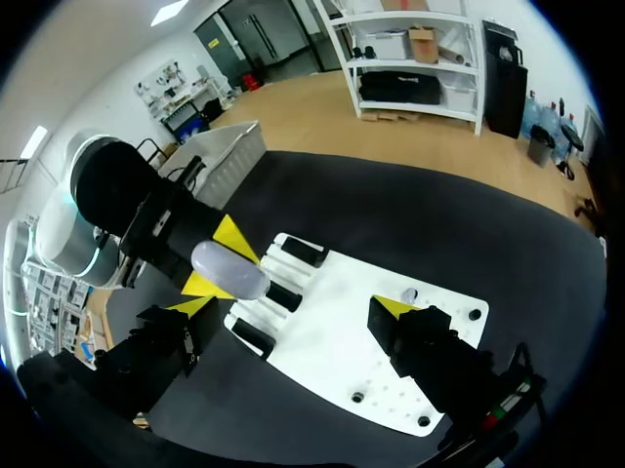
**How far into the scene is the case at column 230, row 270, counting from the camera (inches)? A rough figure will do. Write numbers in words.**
Five inches

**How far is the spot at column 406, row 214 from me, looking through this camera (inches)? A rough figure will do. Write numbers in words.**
Ten inches

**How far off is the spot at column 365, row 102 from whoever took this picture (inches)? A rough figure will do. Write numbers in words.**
Sixty-two inches

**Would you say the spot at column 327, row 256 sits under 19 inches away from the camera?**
Yes

